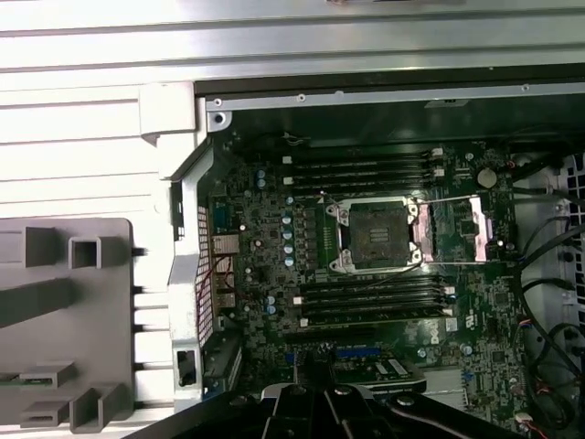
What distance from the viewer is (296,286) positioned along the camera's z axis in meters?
0.36

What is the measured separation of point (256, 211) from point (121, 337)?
0.625 feet

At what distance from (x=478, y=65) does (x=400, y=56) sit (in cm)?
8.5

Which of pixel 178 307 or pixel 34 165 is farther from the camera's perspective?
pixel 34 165

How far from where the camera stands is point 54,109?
380 mm

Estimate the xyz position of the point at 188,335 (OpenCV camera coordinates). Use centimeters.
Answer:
(-5.9, 6.4, 20.9)

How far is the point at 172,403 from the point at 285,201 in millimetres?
241

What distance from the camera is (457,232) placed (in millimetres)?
367

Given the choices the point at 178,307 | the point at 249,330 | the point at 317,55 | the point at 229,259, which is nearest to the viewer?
the point at 178,307

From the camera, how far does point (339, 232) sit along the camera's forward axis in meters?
0.36

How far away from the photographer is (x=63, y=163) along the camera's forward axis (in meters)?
0.38

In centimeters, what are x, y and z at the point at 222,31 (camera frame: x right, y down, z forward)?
(-7.3, -20.6, 38.4)

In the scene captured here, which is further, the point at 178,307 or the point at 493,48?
the point at 493,48

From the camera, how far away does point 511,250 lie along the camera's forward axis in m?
0.37

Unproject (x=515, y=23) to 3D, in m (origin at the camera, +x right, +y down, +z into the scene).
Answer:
(0.241, -0.217, 0.386)

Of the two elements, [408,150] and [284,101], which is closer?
[284,101]

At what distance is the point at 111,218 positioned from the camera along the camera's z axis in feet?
1.23

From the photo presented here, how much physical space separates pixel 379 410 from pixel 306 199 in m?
0.27

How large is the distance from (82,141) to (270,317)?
27.0cm

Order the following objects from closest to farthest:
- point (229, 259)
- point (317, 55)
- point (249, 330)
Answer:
point (229, 259), point (249, 330), point (317, 55)

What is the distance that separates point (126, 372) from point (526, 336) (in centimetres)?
41.3

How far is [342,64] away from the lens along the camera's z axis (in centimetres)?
38.5

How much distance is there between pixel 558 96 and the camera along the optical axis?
223 mm
